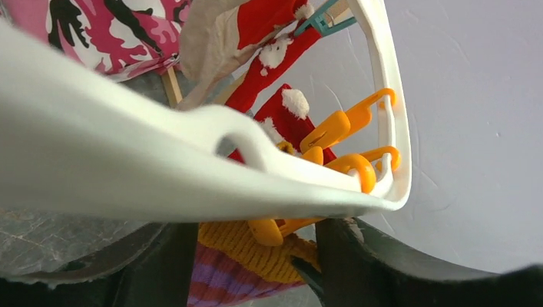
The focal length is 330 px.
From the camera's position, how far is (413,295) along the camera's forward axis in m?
0.055

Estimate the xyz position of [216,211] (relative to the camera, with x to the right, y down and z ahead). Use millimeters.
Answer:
(-13, 13, 76)

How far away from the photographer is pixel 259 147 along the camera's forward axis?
84 millimetres

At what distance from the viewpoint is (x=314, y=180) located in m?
0.100

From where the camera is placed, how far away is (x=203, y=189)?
0.067m

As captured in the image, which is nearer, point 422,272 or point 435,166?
point 422,272

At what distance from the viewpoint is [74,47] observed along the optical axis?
0.447 m

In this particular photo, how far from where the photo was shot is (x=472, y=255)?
0.573 m

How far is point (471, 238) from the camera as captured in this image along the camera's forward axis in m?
0.566

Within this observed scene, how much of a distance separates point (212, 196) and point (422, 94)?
55.5 cm

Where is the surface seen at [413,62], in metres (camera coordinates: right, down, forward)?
(0.229, -0.147, 0.544)

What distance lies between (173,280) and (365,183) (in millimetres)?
75

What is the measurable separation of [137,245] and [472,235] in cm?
61.8

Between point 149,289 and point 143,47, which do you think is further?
point 143,47

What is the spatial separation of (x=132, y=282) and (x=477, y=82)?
1.850 ft

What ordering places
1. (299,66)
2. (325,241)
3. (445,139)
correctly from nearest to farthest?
(325,241) → (445,139) → (299,66)

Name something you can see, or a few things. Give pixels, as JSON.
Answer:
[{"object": "white hanger", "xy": [83, 151]}, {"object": "purple striped sock", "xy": [236, 255]}]

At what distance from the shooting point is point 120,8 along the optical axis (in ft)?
1.640
